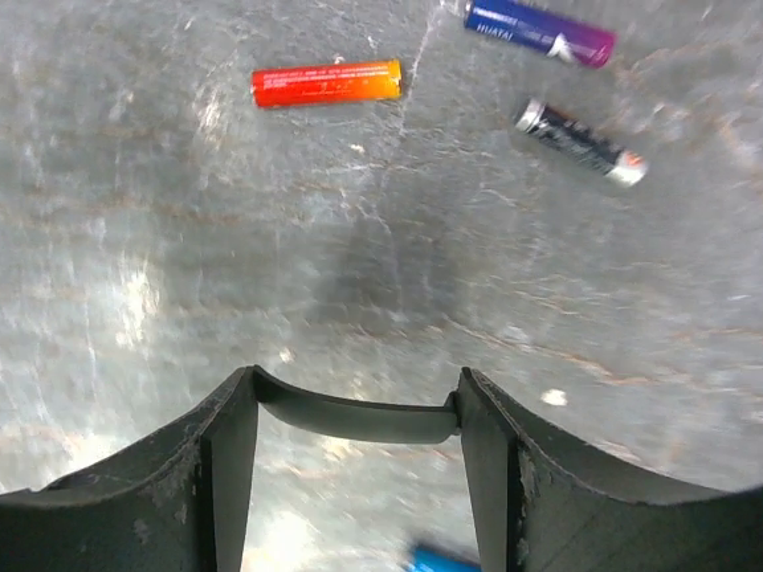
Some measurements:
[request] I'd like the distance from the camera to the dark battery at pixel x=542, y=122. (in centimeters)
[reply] approx. 15.2 cm
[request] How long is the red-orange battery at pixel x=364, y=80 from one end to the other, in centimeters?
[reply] approx. 4.2 cm
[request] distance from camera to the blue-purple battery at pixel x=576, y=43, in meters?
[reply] approx. 0.145 m
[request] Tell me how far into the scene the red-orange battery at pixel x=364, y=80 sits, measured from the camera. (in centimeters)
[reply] approx. 14.7 cm
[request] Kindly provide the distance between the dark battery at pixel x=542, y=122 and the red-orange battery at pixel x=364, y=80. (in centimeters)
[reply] approx. 5.3 cm
